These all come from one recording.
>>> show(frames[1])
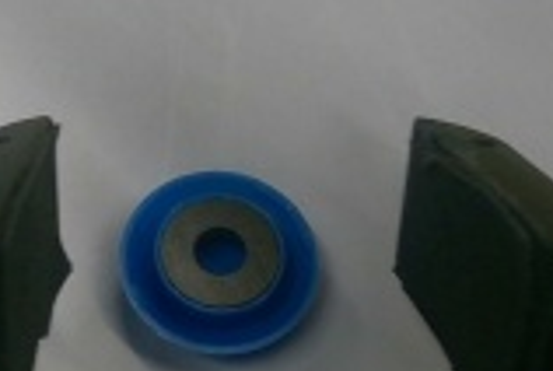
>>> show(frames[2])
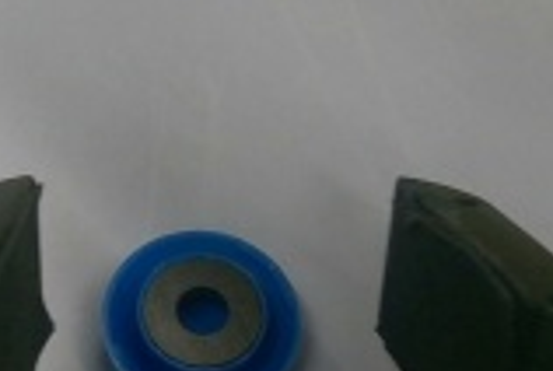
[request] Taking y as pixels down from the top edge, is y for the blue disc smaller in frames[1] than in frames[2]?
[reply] yes
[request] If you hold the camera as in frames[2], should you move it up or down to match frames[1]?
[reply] down
